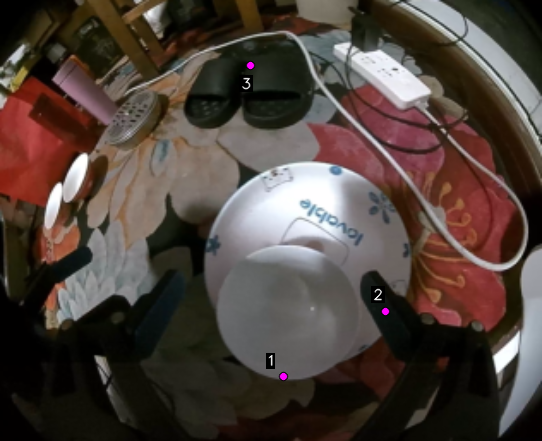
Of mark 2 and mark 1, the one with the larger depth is mark 1.
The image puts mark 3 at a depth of 26.1 cm.
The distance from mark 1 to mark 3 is 38.4 cm.
